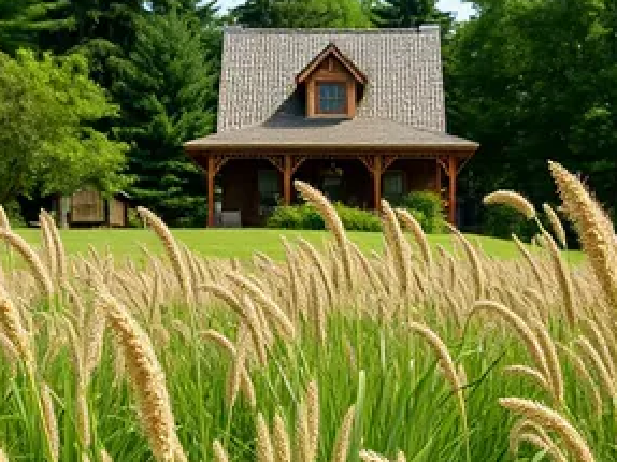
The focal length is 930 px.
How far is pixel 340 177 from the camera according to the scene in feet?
138

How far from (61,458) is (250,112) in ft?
131

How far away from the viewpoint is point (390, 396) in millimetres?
3396

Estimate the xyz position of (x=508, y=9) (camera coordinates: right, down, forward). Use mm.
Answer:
(9996, -11050, 48106)

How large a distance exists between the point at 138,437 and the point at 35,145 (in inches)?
1369

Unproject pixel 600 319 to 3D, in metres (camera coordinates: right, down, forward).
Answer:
(1.35, 0.41, 4.35)

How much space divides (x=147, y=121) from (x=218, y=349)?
45033 millimetres

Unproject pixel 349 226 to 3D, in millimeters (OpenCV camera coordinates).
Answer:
(1293, -119, 30014)

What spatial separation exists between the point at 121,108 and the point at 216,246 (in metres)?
28.8

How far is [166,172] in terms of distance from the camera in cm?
4869

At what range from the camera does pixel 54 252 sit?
11.2ft

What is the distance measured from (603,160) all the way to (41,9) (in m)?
29.0

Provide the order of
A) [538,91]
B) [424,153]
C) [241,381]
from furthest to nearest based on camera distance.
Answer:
[538,91] → [424,153] → [241,381]

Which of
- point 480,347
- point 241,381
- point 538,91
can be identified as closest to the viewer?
point 241,381

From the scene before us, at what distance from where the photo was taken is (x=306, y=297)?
3.90 m

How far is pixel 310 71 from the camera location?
135 feet

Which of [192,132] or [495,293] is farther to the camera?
[192,132]

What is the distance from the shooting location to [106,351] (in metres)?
4.23

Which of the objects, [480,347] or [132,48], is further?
[132,48]

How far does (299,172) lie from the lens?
43418 mm

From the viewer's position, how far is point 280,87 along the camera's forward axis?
142ft

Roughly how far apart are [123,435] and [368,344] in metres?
1.23
